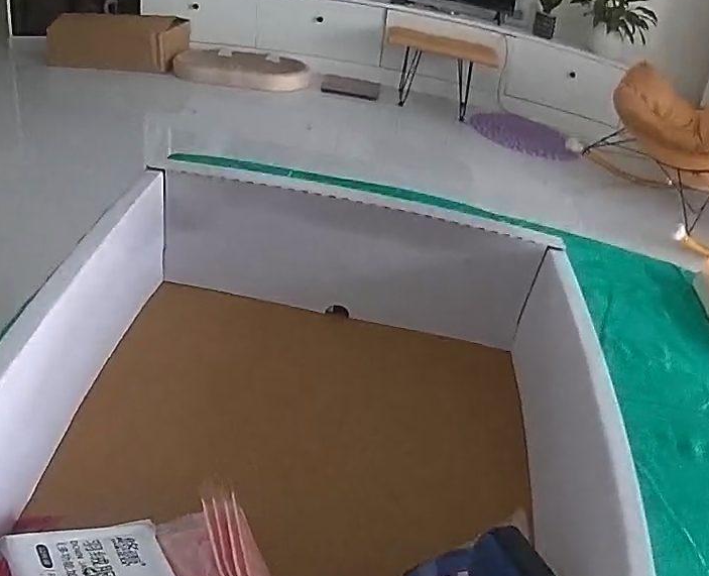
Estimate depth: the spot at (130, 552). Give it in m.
I'd estimate 0.259 m.

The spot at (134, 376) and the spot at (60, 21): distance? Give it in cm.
It comes to 279.1 cm.

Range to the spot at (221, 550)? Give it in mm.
It's roughly 270 mm from the lens.

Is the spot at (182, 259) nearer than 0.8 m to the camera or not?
Yes

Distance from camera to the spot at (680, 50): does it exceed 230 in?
No

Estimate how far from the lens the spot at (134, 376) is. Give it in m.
It's roughly 0.388 m from the lens.

